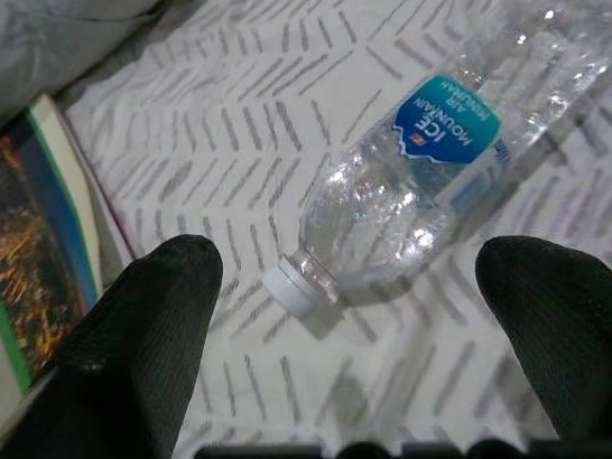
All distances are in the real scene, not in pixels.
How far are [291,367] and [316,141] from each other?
0.128 meters

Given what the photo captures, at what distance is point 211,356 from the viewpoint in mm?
250

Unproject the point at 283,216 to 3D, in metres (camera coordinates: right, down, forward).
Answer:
(-0.012, -0.007, 0.257)

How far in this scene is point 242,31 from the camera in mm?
327

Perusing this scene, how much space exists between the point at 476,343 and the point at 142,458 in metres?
0.167

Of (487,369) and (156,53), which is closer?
(487,369)

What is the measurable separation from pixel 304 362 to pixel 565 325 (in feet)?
0.564

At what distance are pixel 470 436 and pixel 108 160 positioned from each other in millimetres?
284

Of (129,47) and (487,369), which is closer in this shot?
(487,369)

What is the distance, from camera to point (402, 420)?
8.07 inches

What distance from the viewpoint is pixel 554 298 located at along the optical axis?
0.074 m

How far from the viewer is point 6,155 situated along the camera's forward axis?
13.56 inches

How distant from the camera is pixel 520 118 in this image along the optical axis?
22.4 cm

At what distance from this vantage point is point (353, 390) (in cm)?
21.7

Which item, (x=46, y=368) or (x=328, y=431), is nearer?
(x=46, y=368)

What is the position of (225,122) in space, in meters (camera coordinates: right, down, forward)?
(-0.052, -0.070, 0.298)

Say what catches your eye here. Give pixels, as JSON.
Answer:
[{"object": "clear plastic bottle", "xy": [451, 148]}]

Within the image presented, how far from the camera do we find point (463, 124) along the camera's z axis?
0.600 ft
